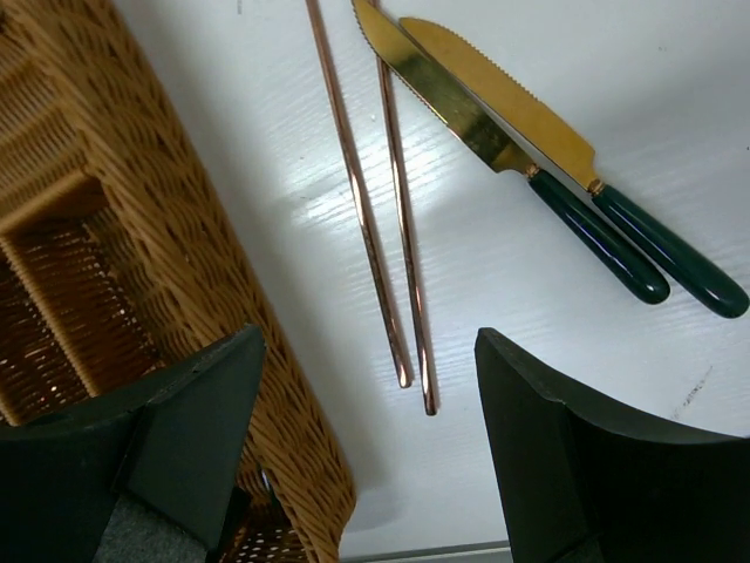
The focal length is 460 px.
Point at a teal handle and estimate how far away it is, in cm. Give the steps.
Position in the image: (683, 263)
Endpoints: (660, 265), (682, 239)
Span in pixels = √((682 − 660)² + (265 − 239)²) = 34 px
True span ≈ 1.4 cm
Depth = focal length × true span ÷ span in pixels = 460 × 1.4 ÷ 34 = 18.9 cm
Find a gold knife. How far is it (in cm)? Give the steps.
Position in the image: (540, 126)
Endpoints: (566, 172), (590, 145)
Span in pixels = √((590 − 566)² + (172 − 145)²) = 36 px
True span ≈ 1.5 cm
Depth = focal length × true span ÷ span in pixels = 460 × 1.5 ÷ 36 = 19.2 cm
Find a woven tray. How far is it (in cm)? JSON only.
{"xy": [125, 272], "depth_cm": 29.5}
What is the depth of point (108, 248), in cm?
29.2
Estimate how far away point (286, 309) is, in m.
0.278
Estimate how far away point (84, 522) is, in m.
0.065
